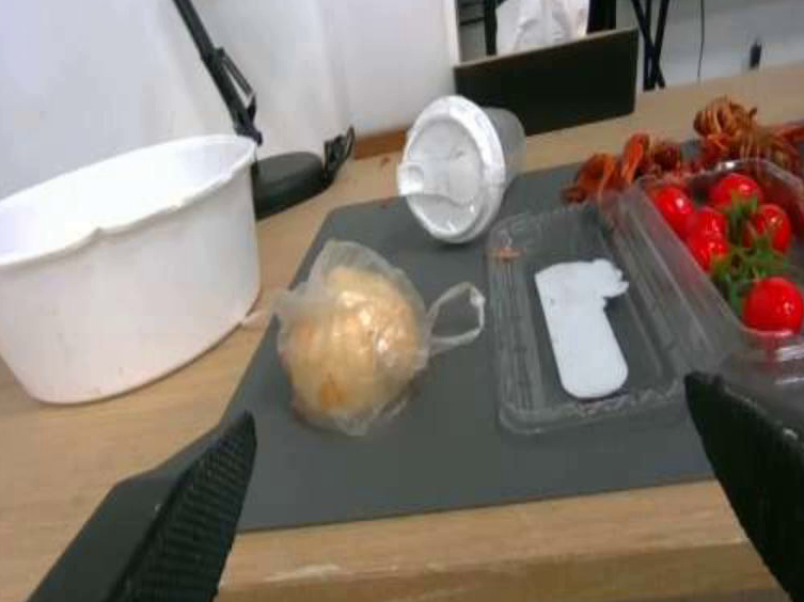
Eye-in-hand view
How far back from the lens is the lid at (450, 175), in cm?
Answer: 42.2
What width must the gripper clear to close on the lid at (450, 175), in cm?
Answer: 8.7
